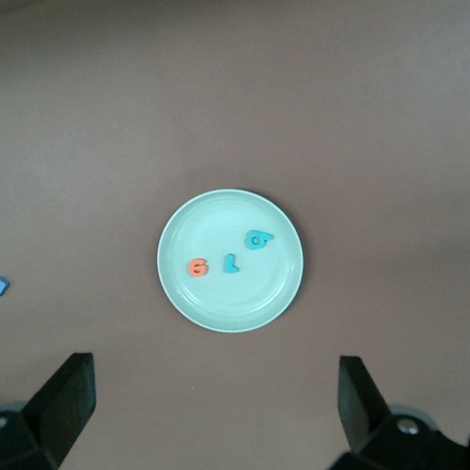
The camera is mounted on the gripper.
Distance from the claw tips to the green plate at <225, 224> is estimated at 41.8 cm.
